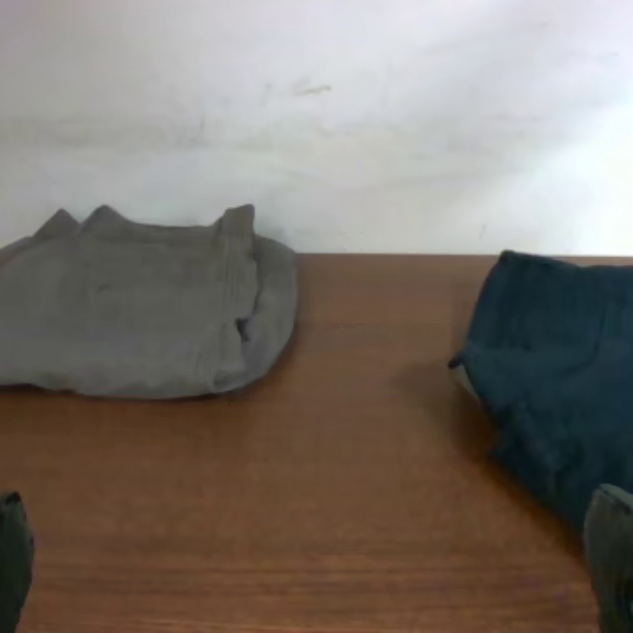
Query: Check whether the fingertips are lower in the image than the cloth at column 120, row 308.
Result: yes
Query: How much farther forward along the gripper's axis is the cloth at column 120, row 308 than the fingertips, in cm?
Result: 35.4
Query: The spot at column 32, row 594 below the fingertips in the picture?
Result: yes
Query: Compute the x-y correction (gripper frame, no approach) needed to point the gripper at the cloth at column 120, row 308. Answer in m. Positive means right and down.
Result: -0.158, 0.128
